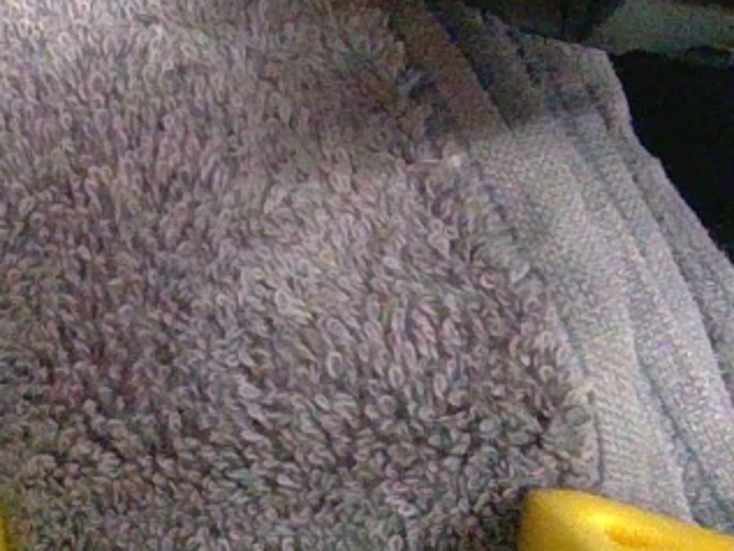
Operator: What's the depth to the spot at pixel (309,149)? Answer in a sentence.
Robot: The spot at pixel (309,149) sits about 102 mm away.
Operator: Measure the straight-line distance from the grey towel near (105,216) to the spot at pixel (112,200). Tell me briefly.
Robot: Roughly 2 mm.
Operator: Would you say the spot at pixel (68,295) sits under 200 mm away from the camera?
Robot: Yes.
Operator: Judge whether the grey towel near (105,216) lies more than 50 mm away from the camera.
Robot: Yes.
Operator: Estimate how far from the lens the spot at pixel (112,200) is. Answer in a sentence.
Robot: I'd estimate 95 mm.
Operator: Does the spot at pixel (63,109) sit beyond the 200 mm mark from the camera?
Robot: No.
